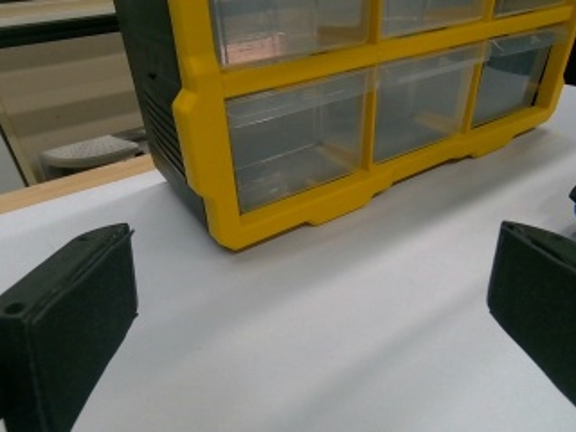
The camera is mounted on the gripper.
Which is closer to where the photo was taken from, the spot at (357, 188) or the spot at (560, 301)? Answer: Should be the spot at (560, 301).
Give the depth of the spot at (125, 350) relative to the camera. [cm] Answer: 20.9 centimetres.
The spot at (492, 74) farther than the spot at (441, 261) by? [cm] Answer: The spot at (492, 74) is farther by 10.7 centimetres.
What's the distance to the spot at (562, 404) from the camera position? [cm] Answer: It's about 17.9 centimetres away.
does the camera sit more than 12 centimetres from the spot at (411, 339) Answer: yes
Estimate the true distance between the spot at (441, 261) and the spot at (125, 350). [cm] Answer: Estimated: 20.1 centimetres.
